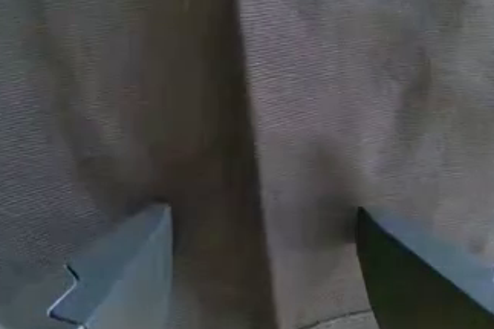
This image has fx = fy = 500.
Robot, is the cloth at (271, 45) under 20 mm from your finger tips? Write 1 for yes and 0 for no.
0
